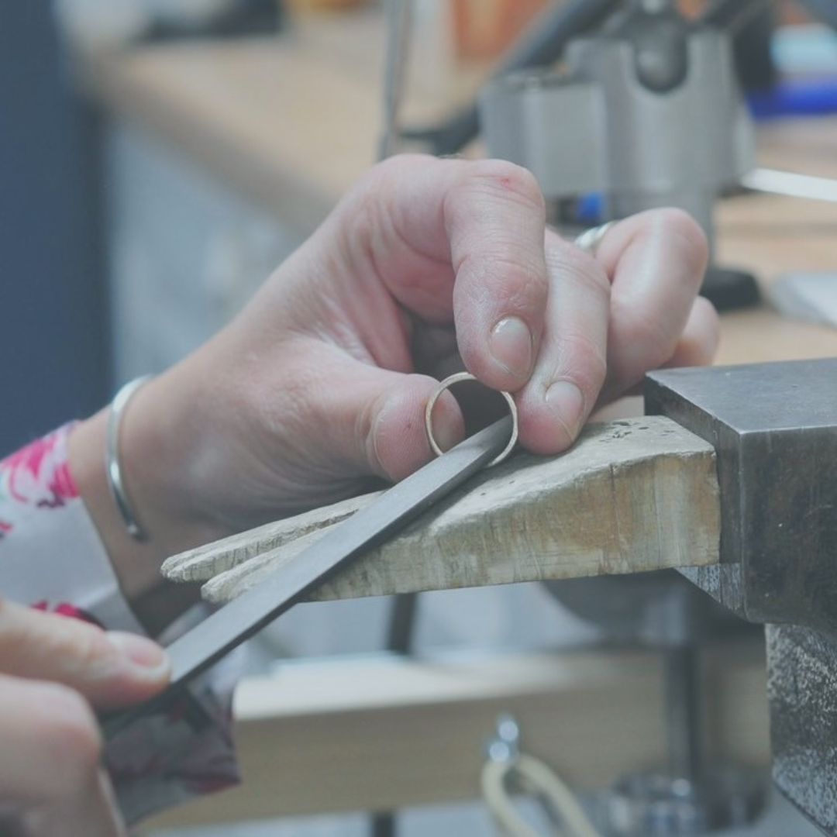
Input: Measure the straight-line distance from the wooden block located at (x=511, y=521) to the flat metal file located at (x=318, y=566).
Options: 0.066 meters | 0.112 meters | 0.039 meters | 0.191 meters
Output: 0.039 meters
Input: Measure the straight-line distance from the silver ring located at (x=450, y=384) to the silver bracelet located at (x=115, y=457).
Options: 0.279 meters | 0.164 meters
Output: 0.164 meters
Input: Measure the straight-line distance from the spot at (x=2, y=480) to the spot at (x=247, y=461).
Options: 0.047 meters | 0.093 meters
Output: 0.093 meters
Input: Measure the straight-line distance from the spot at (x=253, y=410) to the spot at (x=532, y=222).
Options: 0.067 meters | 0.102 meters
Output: 0.102 meters
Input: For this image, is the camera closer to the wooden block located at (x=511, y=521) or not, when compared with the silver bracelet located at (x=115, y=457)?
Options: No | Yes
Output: Yes
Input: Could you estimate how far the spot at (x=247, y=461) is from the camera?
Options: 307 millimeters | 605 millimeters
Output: 605 millimeters
